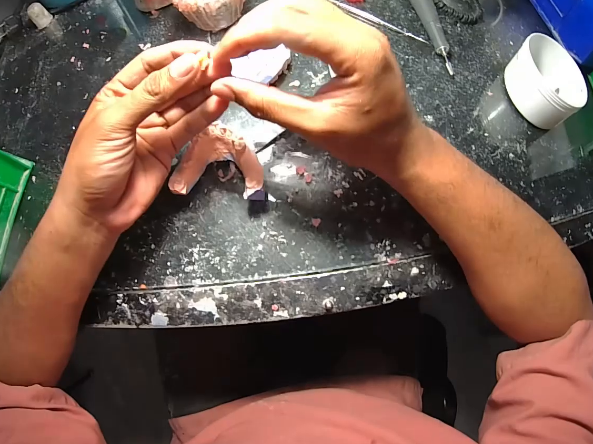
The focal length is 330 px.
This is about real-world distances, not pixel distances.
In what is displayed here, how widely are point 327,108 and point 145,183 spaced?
132 millimetres

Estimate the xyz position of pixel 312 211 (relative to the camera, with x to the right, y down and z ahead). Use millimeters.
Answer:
(13, -8, 261)

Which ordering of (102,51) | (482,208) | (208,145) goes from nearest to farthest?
(482,208) → (208,145) → (102,51)

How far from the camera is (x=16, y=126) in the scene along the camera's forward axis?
10.89 inches

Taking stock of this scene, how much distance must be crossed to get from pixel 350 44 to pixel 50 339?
0.294 metres

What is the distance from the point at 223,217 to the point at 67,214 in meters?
0.125

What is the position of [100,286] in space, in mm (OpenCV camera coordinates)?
(-174, 62, 250)

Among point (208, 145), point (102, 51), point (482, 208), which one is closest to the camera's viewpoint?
point (482, 208)

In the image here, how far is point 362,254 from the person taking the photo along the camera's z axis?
0.844ft

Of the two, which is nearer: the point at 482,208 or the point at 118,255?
the point at 482,208

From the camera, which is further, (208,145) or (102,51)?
(102,51)

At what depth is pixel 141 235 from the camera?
25.6 cm

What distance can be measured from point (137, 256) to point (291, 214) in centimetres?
13.6

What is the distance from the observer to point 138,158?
20.1 centimetres

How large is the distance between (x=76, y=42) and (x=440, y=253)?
0.479 metres

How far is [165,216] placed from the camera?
0.857 feet

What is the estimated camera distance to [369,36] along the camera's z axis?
146 millimetres

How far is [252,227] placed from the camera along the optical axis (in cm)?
25.9

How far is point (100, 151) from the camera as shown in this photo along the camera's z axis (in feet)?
0.530

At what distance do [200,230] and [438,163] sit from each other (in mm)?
188

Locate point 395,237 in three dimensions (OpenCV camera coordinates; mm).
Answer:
(83, 13, 260)

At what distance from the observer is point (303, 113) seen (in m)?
0.168
